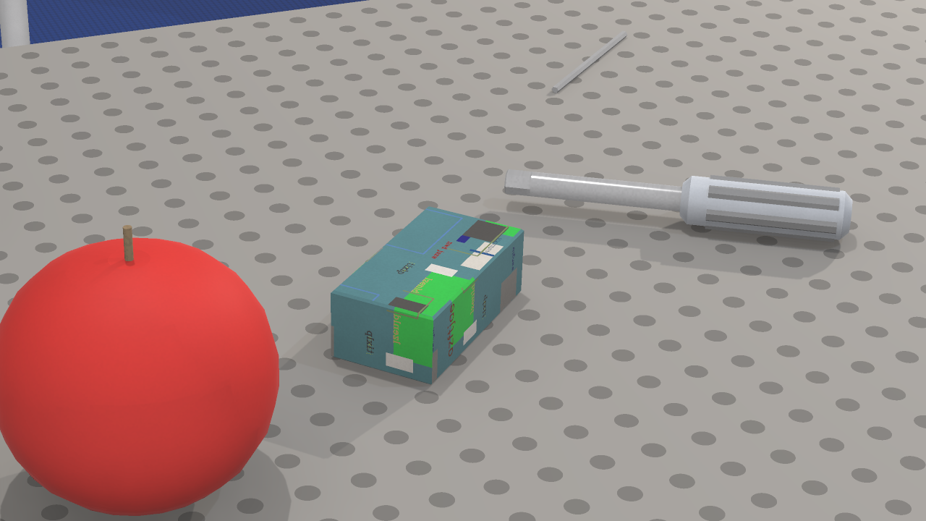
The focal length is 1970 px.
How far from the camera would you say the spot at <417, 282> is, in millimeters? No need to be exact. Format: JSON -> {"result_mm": 649}
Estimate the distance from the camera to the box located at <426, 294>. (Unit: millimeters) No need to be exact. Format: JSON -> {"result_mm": 642}
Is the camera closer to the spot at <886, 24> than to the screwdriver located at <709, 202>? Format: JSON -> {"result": false}
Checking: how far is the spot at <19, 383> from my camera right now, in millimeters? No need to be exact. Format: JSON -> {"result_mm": 539}
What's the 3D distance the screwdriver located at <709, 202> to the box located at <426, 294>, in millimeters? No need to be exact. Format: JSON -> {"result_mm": 142}
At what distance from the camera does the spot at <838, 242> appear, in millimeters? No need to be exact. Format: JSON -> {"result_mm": 738}
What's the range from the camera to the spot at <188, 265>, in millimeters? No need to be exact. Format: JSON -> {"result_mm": 554}
